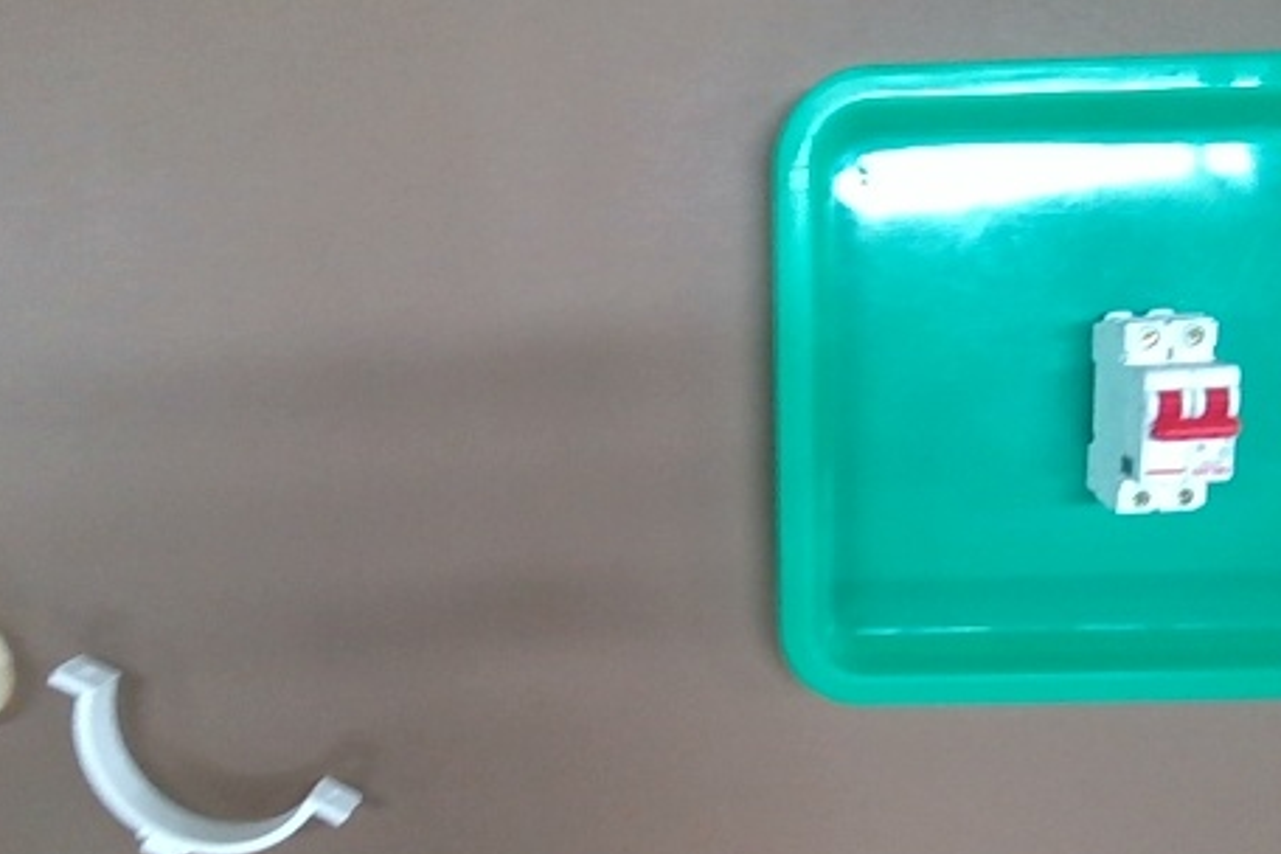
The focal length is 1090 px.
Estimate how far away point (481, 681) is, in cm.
52.1
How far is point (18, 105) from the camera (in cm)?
45.1
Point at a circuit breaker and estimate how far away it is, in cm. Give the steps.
Pixel: (1164, 391)
Opposite edges: (1164, 310), (1164, 509)
Span in pixels = 509 − 310 = 199 px
True span ≈ 7.9 cm
Distance = focal length × true span ÷ span in pixels = 1090 × 7.9 ÷ 199 = 43.3 cm
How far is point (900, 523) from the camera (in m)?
0.492
